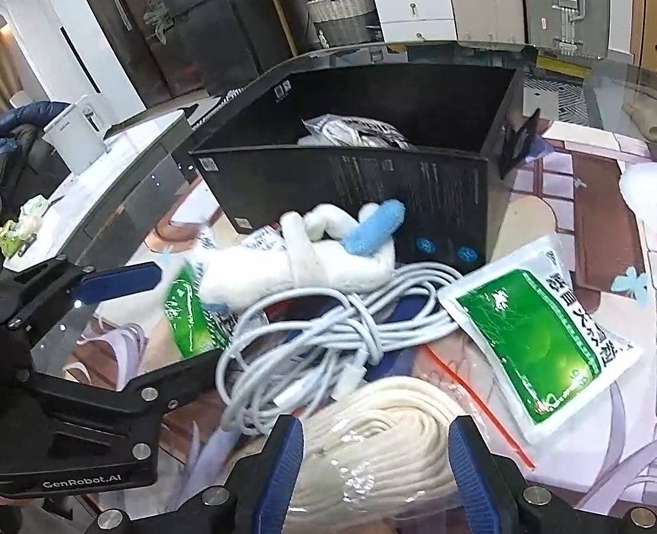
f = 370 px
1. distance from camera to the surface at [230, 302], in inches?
The surface at [230, 302] sits about 6.4 in away.
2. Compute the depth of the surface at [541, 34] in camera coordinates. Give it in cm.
That's 111.5 cm.
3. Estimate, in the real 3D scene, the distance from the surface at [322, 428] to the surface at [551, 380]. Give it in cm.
My estimate is 9.5 cm.
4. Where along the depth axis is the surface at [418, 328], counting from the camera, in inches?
Depth: 6.2 in.
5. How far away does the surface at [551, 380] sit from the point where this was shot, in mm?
About 127 mm from the camera.
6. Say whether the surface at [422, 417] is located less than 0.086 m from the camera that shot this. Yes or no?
No.
